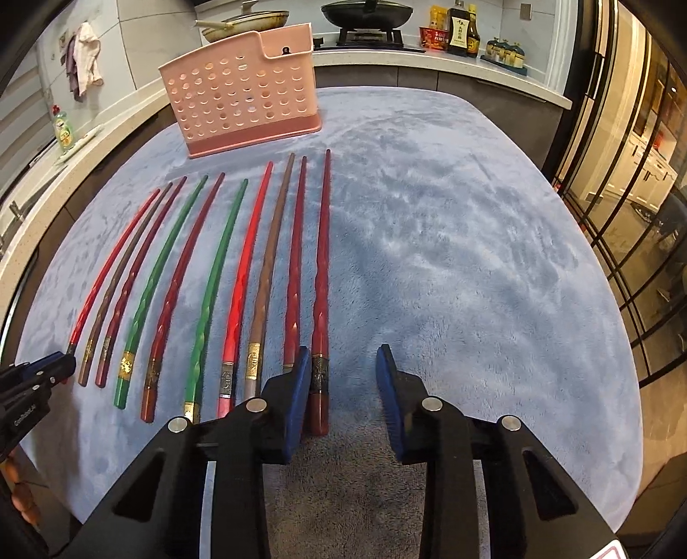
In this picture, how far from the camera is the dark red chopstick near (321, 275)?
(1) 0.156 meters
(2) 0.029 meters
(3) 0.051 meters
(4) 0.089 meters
1
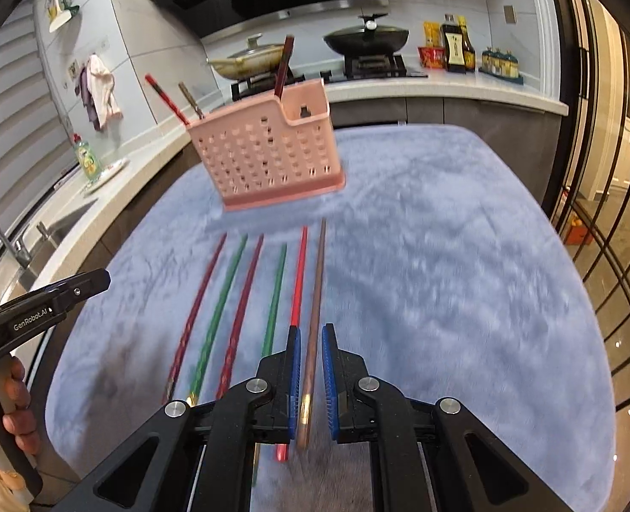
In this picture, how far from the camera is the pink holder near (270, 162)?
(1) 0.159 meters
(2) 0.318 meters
2
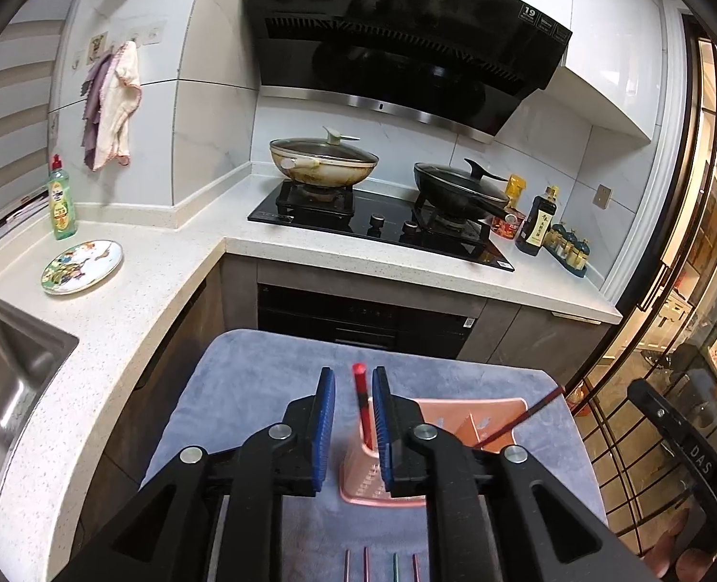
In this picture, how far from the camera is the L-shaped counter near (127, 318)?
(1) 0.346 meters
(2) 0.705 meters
1
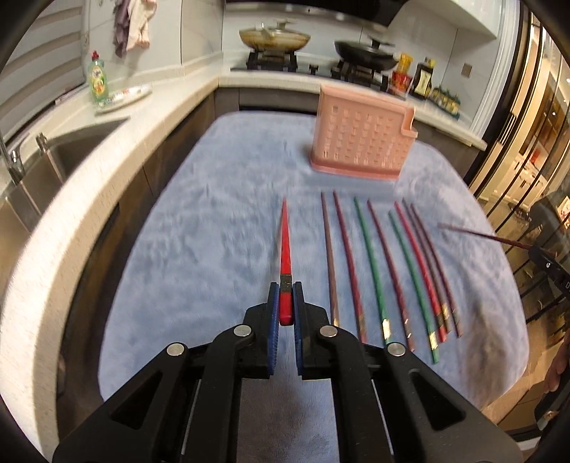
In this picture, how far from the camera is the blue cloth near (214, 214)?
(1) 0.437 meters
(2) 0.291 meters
2
